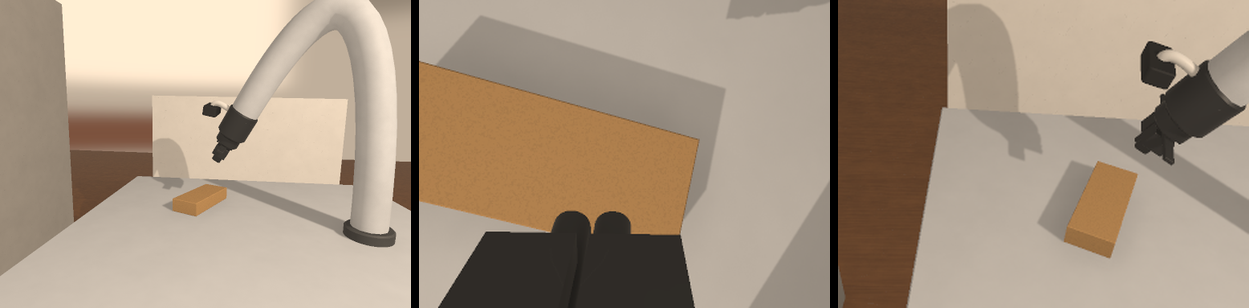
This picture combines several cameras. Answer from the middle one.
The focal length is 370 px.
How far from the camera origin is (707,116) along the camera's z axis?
242mm

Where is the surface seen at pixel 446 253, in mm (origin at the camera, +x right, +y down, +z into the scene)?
(-97, 54, 210)

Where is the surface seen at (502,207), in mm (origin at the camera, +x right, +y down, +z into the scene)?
(-60, 25, 186)

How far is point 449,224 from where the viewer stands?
0.211 metres

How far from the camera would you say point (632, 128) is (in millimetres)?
201

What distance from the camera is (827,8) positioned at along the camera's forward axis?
265 mm

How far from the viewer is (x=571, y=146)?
19.5cm

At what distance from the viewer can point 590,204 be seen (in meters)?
0.193

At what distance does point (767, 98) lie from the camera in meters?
0.250

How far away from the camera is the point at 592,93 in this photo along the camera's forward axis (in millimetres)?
231

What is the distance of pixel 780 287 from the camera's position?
23.7 centimetres
